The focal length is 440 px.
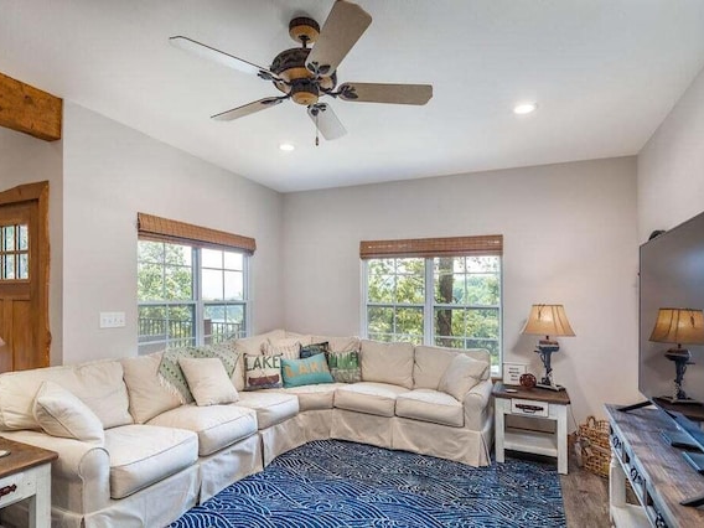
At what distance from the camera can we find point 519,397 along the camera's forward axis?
11.9ft

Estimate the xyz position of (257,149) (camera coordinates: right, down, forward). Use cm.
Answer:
(-83, -100, 379)

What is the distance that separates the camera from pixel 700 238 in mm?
1833

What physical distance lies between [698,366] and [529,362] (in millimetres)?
2463

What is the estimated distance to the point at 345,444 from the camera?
395 centimetres

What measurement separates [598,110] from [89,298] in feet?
12.2

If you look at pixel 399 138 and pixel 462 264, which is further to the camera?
pixel 462 264

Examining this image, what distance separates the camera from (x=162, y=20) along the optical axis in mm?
1951

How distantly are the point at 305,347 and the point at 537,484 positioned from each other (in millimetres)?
2381

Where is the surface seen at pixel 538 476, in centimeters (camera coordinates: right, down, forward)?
(142, 162, 338)

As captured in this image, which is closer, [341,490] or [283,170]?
[341,490]

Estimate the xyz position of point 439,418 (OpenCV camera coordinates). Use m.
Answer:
(0.72, 1.27, 3.62)

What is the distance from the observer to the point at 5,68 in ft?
7.90

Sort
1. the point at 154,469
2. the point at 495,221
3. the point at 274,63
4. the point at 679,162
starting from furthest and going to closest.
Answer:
the point at 495,221 > the point at 679,162 > the point at 154,469 > the point at 274,63

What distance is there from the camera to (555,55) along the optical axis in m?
2.27

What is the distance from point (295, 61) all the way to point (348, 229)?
3204 mm

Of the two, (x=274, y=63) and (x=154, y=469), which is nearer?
(x=274, y=63)

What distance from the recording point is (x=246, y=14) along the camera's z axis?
1.90 metres

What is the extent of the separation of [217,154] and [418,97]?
242cm

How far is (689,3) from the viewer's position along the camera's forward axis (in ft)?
6.15

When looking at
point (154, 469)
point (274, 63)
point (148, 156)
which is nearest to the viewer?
point (274, 63)

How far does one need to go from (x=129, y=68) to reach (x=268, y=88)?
769 mm

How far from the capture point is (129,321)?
3300mm
